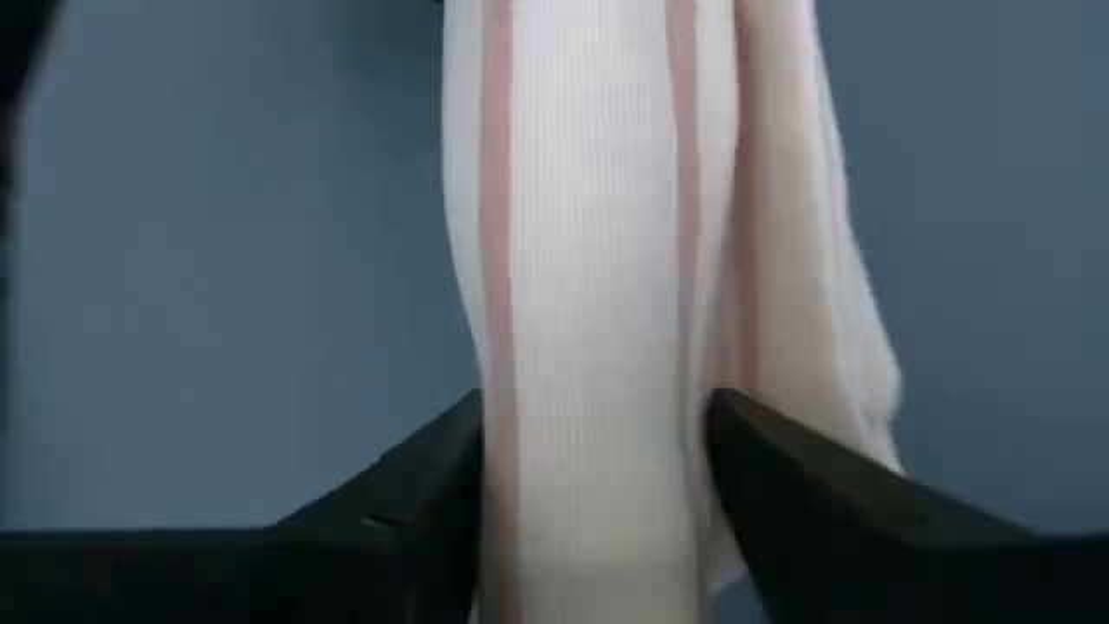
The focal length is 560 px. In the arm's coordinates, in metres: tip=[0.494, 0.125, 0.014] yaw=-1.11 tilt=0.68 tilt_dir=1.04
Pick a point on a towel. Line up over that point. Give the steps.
Towel: at (605, 260)
Spot straight below the gripper: (611, 409)
Gap right in the image: about 0.007 m
Gap up in the image: about 0.022 m
Image right, in the arm's axes = (cos(yaw), sin(yaw)) = (cos(-1.11), sin(-1.11)) = (0.445, -0.896)
Image up, in the arm's axes = (-sin(yaw), cos(yaw)) = (0.896, 0.445)
Move = gap right * image right + gap up * image up = 0.007 * (0.445, -0.896) + 0.022 * (0.896, 0.445) = (0.023, 0.004) m
Goal = tip + move = (0.494, 0.125) + (0.023, 0.004) = (0.517, 0.129) m
Distance to move = sqrt(0.023^2 + 0.004^2) = 0.023 m
Lined up to begin with (within 0.02 m)? 0.023 >= 0.02, so no
